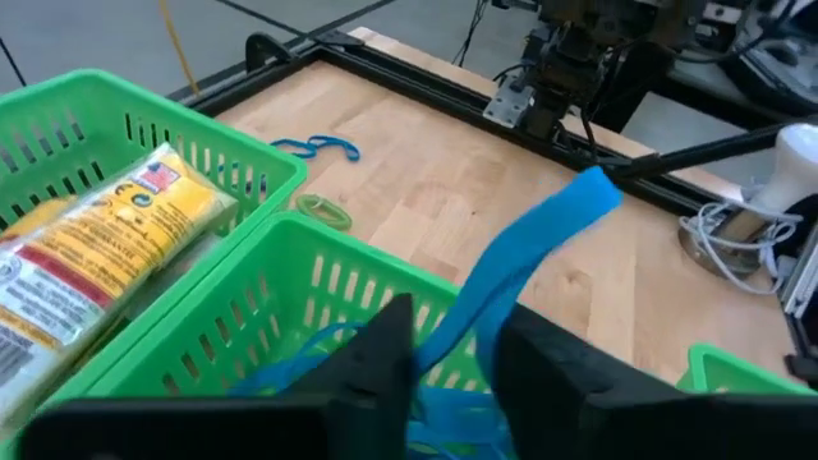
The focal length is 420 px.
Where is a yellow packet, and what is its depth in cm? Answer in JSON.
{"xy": [74, 267], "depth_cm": 11.3}
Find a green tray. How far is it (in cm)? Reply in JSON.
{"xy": [83, 122], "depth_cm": 18.0}
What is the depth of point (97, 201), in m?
0.128
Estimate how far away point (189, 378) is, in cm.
12.3
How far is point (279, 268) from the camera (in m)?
0.151
